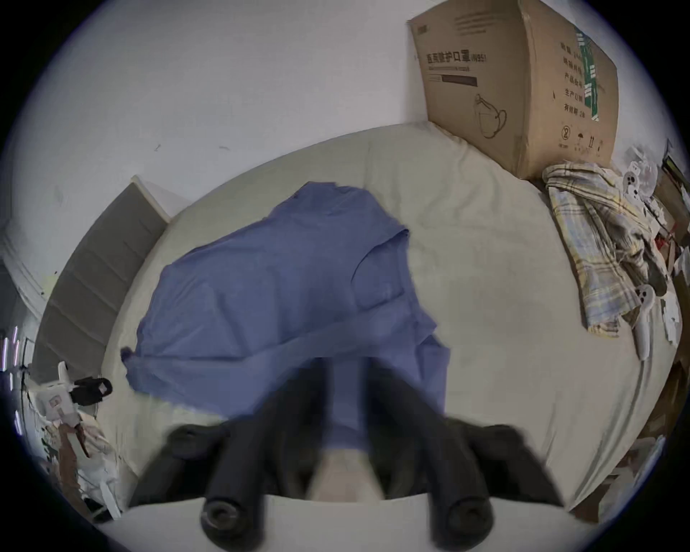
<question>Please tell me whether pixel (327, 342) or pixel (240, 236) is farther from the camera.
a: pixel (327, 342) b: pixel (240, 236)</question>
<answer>b</answer>
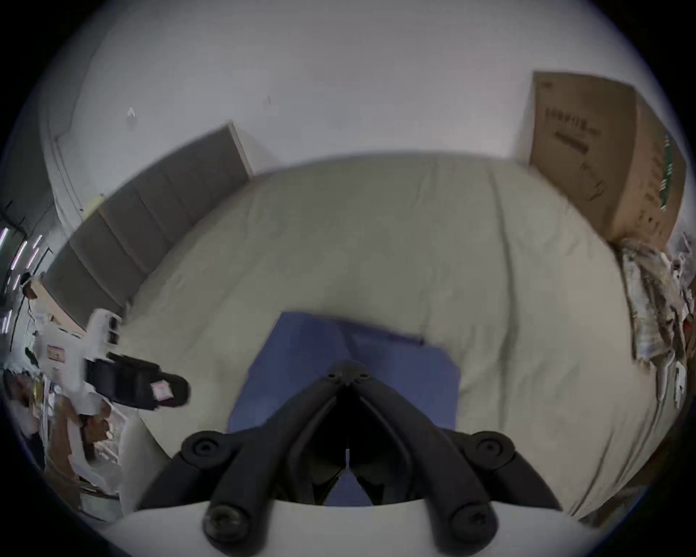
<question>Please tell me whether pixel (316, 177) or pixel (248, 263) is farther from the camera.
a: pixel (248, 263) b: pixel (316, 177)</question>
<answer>b</answer>
